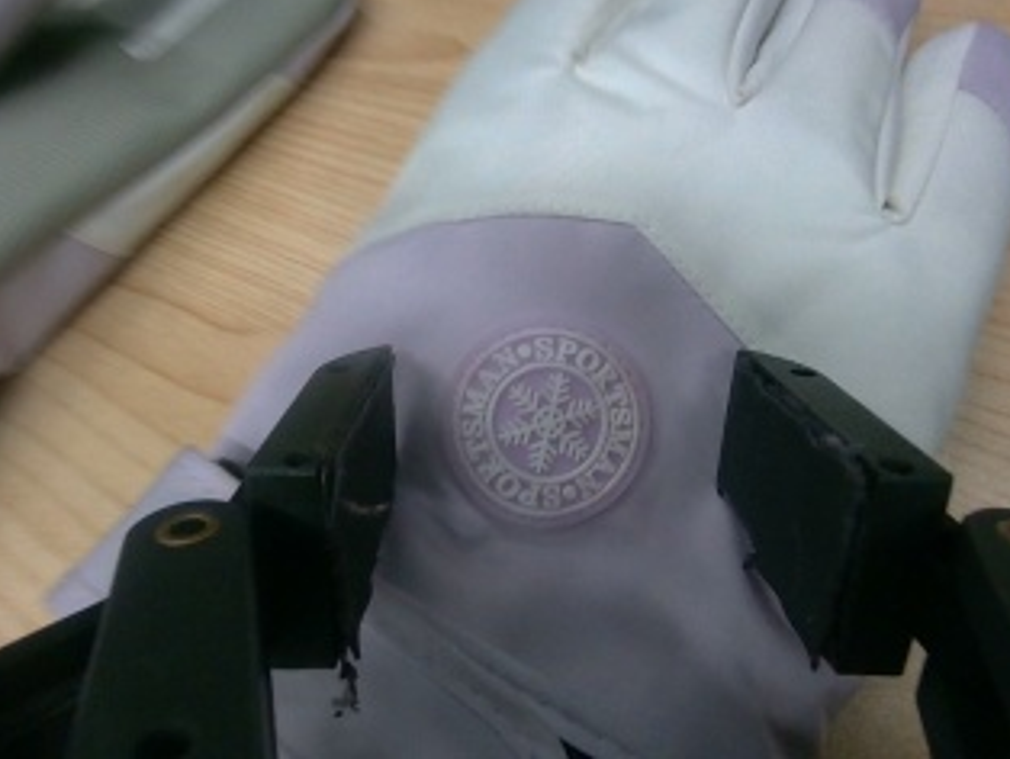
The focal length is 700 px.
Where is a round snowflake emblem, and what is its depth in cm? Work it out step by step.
Position in the image: (548, 426)
Opposite edges: (551, 332), (551, 522)
Span in pixels = 522 - 332 = 190 px
Actual span ≈ 2.5 cm
Depth = focal length * actual span / span in pixels = 700 * 2.5 / 190 = 9.2 cm
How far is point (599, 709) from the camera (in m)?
0.08
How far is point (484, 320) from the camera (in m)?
0.10
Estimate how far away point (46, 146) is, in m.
0.15
